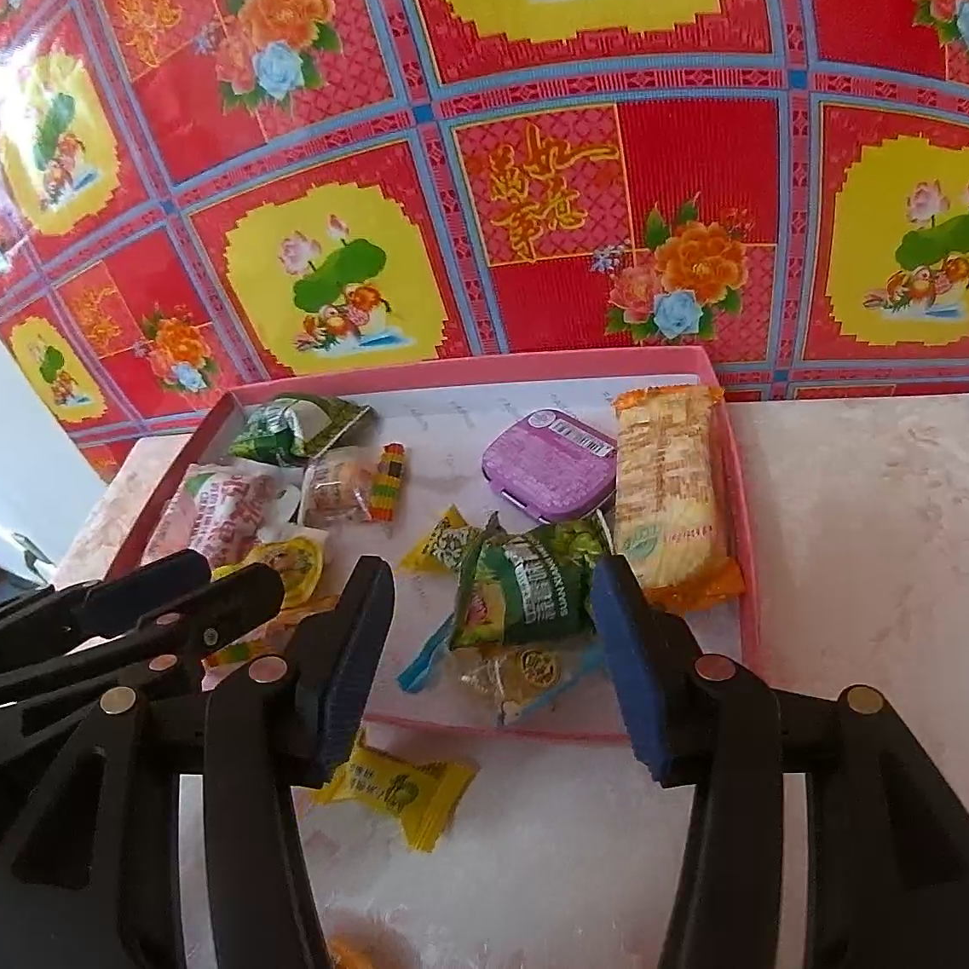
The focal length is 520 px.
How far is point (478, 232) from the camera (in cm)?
21.5
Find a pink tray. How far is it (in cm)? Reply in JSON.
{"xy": [568, 371], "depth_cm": 25.4}
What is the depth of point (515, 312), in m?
0.242
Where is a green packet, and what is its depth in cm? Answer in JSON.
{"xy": [292, 428], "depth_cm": 25.3}
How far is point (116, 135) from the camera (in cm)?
18.6
